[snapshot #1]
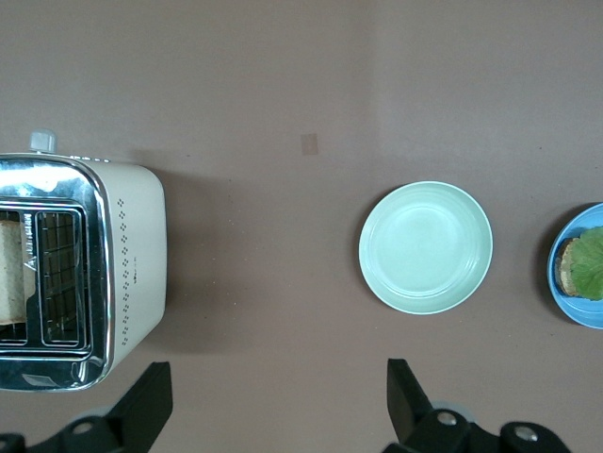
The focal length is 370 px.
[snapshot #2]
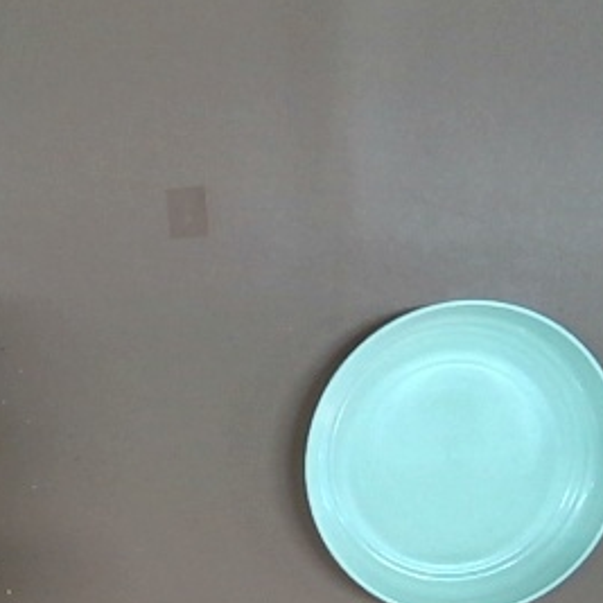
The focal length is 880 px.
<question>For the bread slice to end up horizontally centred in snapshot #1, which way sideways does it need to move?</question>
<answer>left</answer>
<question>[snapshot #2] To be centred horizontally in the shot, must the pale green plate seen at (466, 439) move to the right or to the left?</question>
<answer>left</answer>
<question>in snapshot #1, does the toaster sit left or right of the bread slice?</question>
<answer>left</answer>
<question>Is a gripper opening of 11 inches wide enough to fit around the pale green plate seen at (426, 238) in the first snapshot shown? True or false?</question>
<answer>true</answer>
